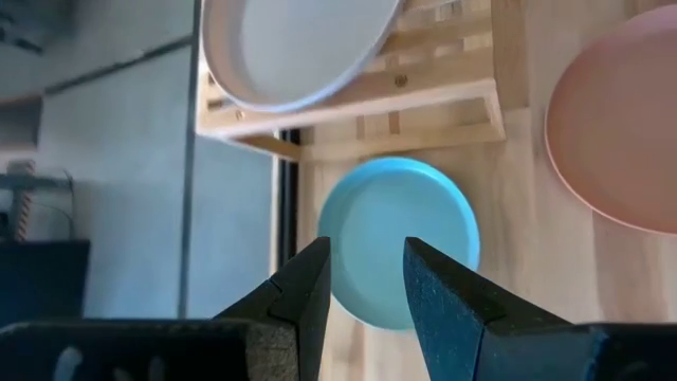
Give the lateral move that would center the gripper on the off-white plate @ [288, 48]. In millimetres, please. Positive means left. 53
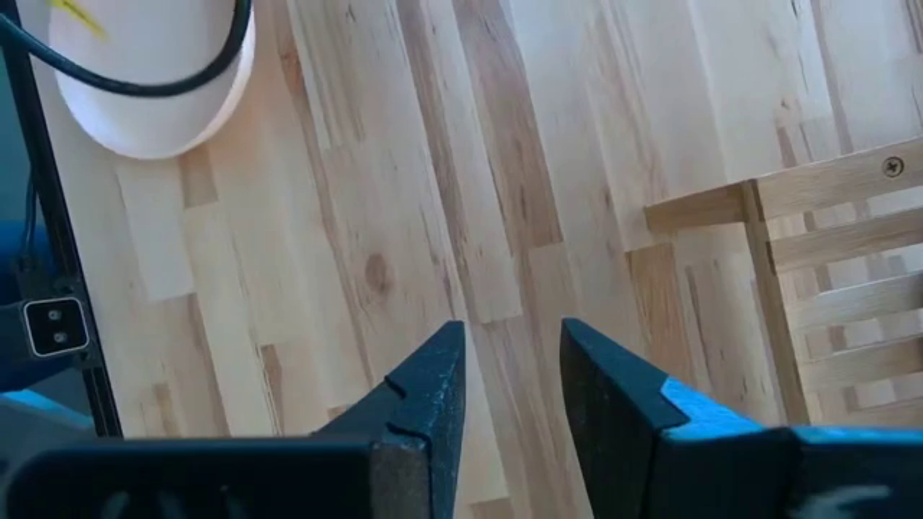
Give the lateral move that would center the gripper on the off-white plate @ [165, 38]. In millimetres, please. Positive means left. 268
